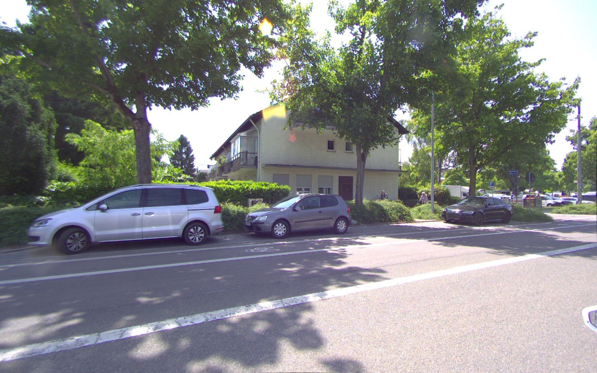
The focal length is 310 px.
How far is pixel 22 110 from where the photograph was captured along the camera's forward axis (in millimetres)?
11891

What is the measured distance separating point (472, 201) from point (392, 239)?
1116 cm

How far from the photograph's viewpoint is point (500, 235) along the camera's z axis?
1065 centimetres

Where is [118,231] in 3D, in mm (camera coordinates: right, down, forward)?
(-4696, 1049, 7896)

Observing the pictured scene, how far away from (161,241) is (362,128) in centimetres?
1009

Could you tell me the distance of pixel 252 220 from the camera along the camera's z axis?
397 inches

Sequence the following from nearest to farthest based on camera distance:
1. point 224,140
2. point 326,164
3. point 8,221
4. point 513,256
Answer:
point 513,256 → point 8,221 → point 326,164 → point 224,140

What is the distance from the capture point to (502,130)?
18540 millimetres

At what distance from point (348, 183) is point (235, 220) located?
14201 millimetres

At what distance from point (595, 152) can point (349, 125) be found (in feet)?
98.8

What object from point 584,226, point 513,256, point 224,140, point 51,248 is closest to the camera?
point 513,256

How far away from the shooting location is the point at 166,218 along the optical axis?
334 inches

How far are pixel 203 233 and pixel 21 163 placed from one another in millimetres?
8817

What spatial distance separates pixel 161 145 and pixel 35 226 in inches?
318

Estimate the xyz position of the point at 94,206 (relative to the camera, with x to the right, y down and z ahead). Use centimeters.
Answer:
(-522, 42, 774)

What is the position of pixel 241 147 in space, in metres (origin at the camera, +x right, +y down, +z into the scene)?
(-5.13, -3.44, 26.31)

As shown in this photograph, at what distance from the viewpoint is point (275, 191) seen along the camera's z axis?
57.0 feet

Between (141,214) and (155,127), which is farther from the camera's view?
(155,127)

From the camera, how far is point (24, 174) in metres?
12.5

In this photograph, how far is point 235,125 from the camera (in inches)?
1011

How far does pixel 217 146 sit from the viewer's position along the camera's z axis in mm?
37975

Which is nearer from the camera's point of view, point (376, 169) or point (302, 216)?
point (302, 216)

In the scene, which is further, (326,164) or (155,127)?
(326,164)
